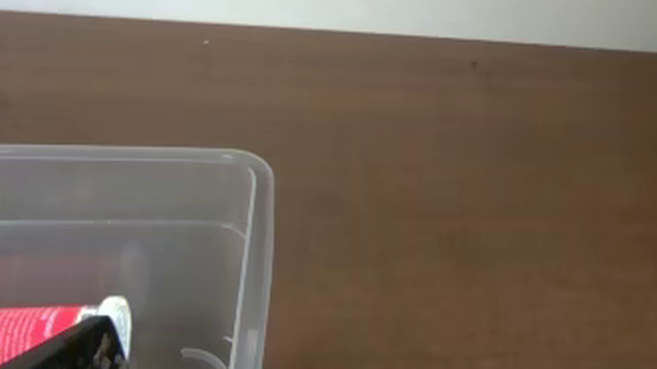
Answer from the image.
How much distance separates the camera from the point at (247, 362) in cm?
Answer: Approx. 19.5 cm
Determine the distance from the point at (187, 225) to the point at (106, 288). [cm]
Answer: Approx. 5.7 cm
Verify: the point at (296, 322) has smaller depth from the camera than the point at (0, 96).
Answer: Yes
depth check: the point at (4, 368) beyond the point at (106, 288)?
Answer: No
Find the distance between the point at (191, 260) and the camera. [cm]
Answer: Approx. 30.4 cm
